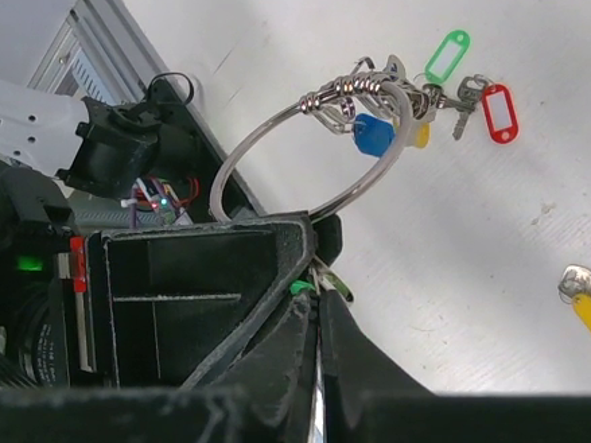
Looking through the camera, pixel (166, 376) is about 191 mm away.
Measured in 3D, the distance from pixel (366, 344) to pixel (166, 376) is 115 mm.
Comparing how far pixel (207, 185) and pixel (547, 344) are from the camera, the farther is pixel (207, 185).
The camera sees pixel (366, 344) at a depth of 99 mm.
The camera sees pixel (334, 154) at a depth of 499 mm.
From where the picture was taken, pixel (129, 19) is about 675 mm away.
